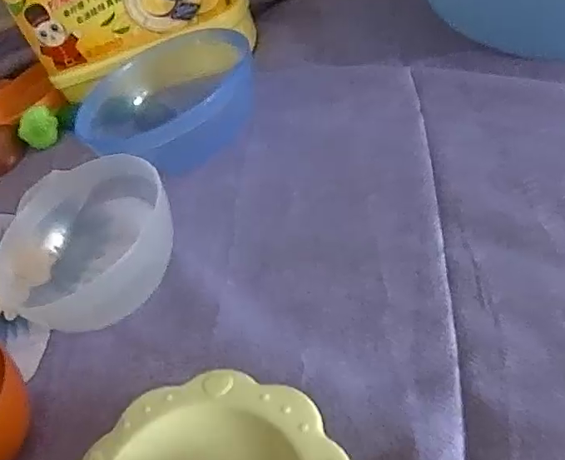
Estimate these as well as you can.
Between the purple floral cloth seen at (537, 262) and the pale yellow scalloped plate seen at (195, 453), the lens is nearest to the pale yellow scalloped plate.
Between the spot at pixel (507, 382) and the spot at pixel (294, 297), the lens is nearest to the spot at pixel (507, 382).
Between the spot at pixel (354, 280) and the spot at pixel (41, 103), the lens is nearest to the spot at pixel (354, 280).
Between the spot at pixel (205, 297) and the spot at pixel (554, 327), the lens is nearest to the spot at pixel (554, 327).
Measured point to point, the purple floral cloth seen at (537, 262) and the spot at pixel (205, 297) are 0.137 meters apart.
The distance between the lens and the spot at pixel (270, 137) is 0.330 meters.
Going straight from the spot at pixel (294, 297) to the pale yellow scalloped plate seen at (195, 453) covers 0.093 meters.
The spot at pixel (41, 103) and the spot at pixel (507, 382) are 0.386 meters apart.
